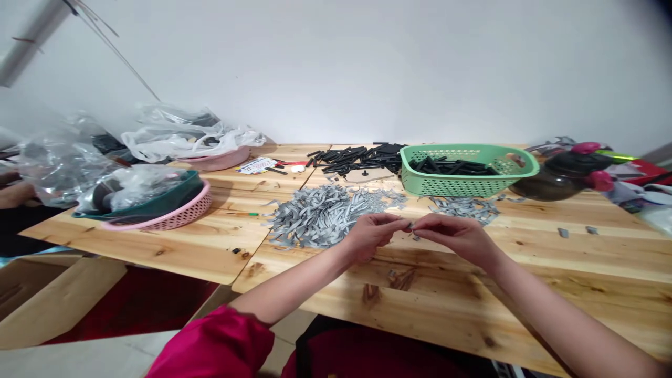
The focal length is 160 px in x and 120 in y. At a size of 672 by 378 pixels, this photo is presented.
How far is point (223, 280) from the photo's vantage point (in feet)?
1.060

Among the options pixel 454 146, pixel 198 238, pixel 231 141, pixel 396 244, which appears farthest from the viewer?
pixel 231 141

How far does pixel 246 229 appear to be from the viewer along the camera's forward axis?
16.59 inches

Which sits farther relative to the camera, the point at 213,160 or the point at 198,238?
the point at 213,160

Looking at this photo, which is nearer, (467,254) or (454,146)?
(467,254)

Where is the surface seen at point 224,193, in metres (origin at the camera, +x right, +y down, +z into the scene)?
(-0.392, 0.024, 0.565)

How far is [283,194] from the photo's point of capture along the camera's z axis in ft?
1.695

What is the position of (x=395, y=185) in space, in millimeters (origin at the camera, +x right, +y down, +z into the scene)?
(179, -10, 511)

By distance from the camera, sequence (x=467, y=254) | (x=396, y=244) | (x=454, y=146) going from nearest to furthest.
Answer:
(x=467, y=254) < (x=396, y=244) < (x=454, y=146)

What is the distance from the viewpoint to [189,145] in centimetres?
59.5

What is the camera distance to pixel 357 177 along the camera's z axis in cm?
55.0

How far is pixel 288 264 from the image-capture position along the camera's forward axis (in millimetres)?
341

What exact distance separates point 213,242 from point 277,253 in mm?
176

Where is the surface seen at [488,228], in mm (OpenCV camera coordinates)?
(338, 122, 366)

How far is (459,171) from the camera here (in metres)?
0.447

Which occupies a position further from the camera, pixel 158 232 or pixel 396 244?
pixel 158 232

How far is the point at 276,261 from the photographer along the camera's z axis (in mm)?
348

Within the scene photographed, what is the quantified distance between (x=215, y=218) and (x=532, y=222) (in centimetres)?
79.9

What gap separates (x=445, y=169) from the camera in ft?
1.541

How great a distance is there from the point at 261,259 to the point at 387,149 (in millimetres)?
668

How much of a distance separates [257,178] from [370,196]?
1.421 ft

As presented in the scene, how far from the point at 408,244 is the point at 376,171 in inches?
12.51

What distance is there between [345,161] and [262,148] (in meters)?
0.492
